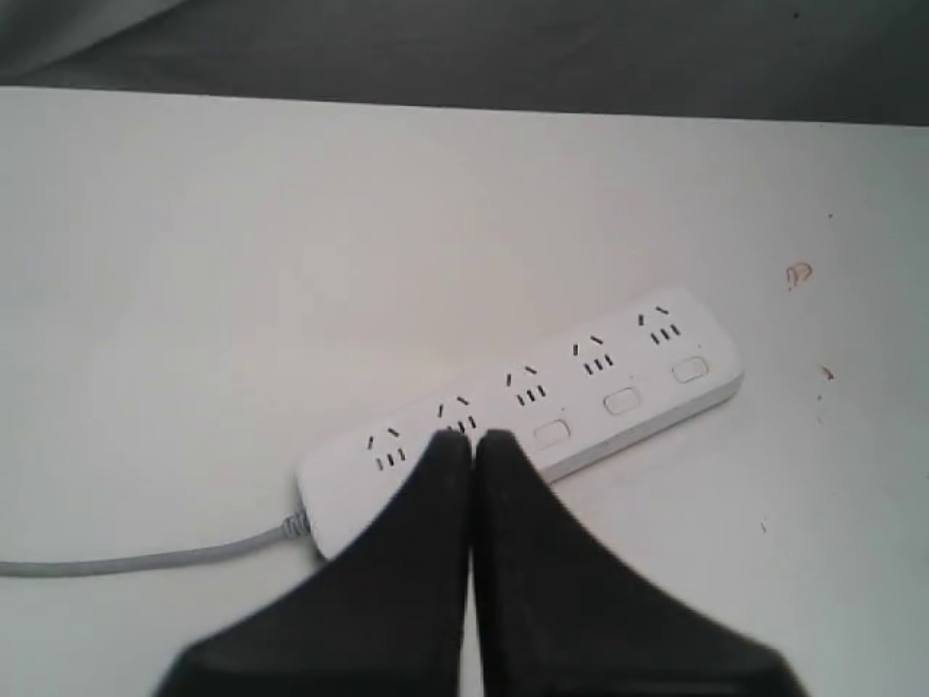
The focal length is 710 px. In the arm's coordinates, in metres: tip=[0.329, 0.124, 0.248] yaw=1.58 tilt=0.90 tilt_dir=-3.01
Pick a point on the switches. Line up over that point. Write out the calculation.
Switches: pixel (623, 400)
Spot straight below the gripper: (540, 667)
Offset right in the picture ~ 0.053 m
Offset up in the picture ~ 0.129 m
Picture right, in the arm's axes = (cos(yaw), sin(yaw)) = (cos(1.58), sin(1.58)) = (-0.009, 1.000)
Picture up, in the arm's axes = (-sin(yaw), cos(yaw)) = (-1.000, -0.009)
Move = offset right * picture right + offset up * picture up = 0.053 * (-0.009, 1.000) + 0.129 * (-1.000, -0.009) = (-0.129, 0.052) m
Goal = tip + move = (0.329, 0.124) + (-0.129, 0.052) = (0.200, 0.176) m
Length of the move = sqrt((-0.129)**2 + 0.052**2) = 0.139 m
Lined up before the move (within 0.02 m)? 0.139 >= 0.02, so no
